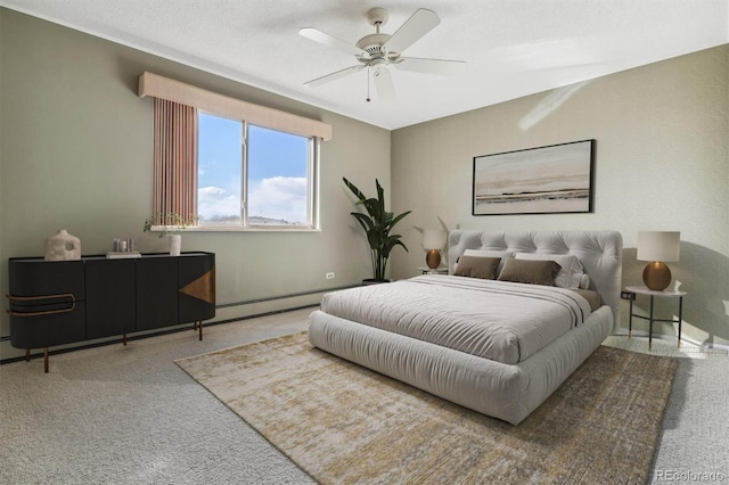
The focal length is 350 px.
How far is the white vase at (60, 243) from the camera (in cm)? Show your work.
Endpoints: (44, 245), (81, 245)
Actual size ≈ 27.4 cm
Size in the image = 81 - 44 = 37 px
Depth = focal length × actual size / size in the image = 350 × 27.4 / 37 = 259.2 cm
